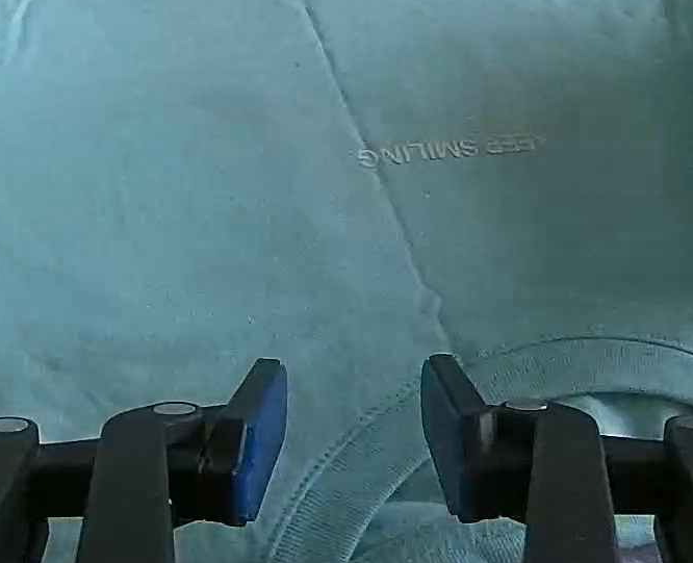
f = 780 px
Depth to point (231, 161), please. Tell me briefly. -> Somewhere near 0.234 meters.
Point (337, 157) — depth? Answer in a sentence. -> It's about 0.238 meters away.
need distance point (363, 420) to point (150, 284)
Tell me briefly. -> About 0.069 meters, straight-line.
Less than 0.5 meters between the lens and point (559, 228)? Write 1 for yes and 0 for no. -> 1
Depth of point (171, 354) from the viewer? Answer in a sentence. -> I'd say 0.199 meters.
Point (150, 284) or point (88, 27): which one is farther away from the camera? Tell me briefly. -> Farther: point (88, 27)
Find the distance between point (363, 420) and the camera. Tell me briefly. -> Approximately 0.194 meters.
How much is the distance from point (559, 228) to point (171, 354)? Answer in a sentence. -> It comes to 0.120 meters.
